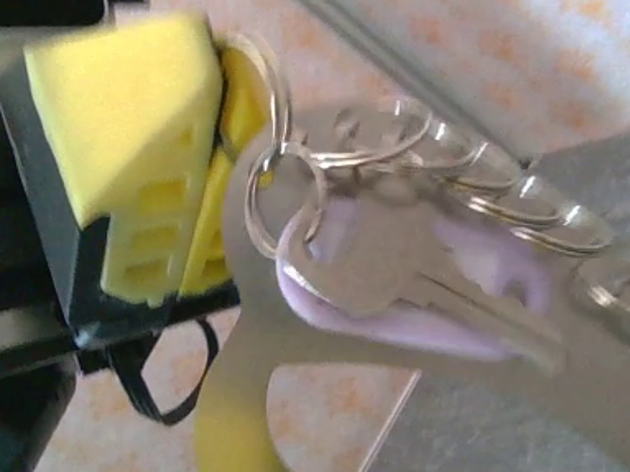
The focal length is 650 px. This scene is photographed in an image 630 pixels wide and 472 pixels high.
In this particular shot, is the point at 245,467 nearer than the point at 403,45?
Yes

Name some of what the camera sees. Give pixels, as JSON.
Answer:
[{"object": "small wire ring", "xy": [252, 212]}, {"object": "keyring", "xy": [231, 388]}]

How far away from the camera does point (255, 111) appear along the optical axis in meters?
0.113

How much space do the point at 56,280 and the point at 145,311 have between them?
0.87 inches

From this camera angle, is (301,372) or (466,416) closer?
(466,416)

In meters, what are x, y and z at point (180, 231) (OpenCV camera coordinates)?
(-0.027, -0.001, 0.132)

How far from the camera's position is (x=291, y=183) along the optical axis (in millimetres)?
104

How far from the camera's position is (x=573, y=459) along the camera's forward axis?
483mm

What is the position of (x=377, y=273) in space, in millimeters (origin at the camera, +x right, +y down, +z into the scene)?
(10, 6, 98)

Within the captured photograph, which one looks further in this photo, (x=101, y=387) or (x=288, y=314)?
(x=101, y=387)

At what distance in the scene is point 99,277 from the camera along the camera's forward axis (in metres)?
0.132

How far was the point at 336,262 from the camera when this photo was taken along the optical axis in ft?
0.321

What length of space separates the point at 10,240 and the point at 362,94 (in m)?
0.724

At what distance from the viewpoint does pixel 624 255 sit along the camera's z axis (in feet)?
0.326

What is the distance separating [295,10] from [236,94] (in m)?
0.759

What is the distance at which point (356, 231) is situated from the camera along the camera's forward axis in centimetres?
10.0

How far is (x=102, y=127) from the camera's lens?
0.378 ft

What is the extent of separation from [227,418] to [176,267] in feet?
0.152
